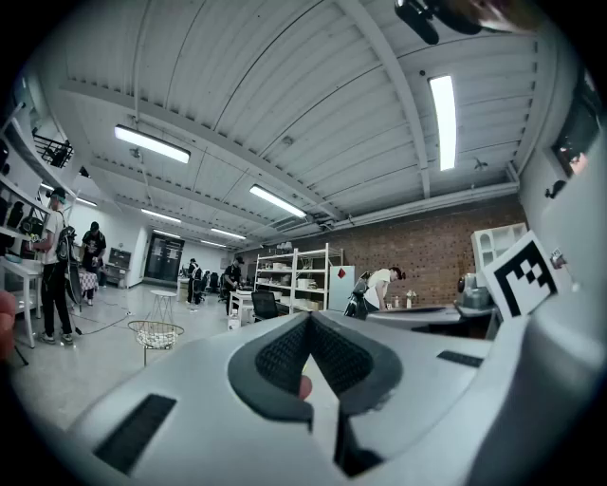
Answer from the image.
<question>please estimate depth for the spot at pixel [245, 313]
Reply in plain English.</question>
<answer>The spot at pixel [245, 313] sits about 3.79 metres away.</answer>
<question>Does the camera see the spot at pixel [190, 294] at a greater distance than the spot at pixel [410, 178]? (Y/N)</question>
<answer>Y</answer>
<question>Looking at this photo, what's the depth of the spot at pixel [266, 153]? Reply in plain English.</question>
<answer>I'd say 1.86 metres.</answer>
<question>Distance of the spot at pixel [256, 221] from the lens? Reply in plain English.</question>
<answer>The depth is 3.97 metres.</answer>
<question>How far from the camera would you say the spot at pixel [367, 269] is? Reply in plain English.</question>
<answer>Roughly 2.91 metres.</answer>
